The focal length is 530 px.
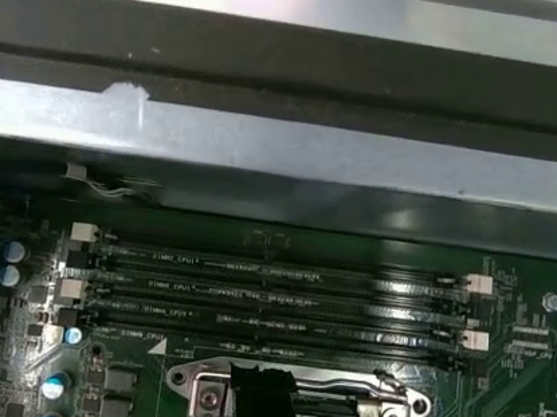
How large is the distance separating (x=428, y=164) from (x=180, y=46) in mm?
33

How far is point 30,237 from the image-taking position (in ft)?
0.660

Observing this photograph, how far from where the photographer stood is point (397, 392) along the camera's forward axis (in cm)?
21.3

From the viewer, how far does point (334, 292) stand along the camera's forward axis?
0.215m

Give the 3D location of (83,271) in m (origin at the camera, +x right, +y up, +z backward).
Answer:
(-0.073, -0.024, -0.194)

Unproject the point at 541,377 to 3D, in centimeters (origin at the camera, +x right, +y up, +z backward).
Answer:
(10.6, -6.8, -22.6)

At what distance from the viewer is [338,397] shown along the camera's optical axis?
0.208 meters

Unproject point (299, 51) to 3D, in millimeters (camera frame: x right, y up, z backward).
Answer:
(3, 19, -64)

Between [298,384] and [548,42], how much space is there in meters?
0.201

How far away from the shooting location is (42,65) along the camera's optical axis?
6.1cm

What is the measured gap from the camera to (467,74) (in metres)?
0.067

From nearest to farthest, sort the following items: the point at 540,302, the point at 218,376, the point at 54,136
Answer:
the point at 54,136, the point at 218,376, the point at 540,302

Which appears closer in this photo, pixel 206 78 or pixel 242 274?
pixel 206 78

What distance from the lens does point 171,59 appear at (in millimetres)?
62

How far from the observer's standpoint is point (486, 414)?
221 millimetres

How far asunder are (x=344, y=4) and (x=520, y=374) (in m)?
0.180

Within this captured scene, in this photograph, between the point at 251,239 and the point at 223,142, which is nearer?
the point at 223,142

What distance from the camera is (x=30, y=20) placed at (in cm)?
6.0

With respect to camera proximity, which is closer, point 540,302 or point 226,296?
point 226,296

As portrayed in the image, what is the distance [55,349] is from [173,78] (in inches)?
6.64

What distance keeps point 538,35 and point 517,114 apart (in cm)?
23.2

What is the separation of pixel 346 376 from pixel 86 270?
0.354 feet

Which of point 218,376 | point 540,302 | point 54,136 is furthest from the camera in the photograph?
point 540,302
